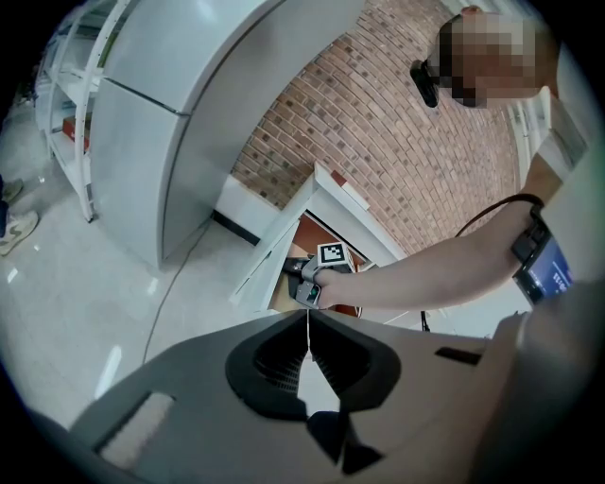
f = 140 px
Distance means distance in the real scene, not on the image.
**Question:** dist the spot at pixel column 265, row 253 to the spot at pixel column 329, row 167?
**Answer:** 64.2 centimetres.

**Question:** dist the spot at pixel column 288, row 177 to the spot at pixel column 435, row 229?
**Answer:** 128.7 centimetres.

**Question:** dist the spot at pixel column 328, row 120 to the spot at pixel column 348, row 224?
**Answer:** 66.5 centimetres.

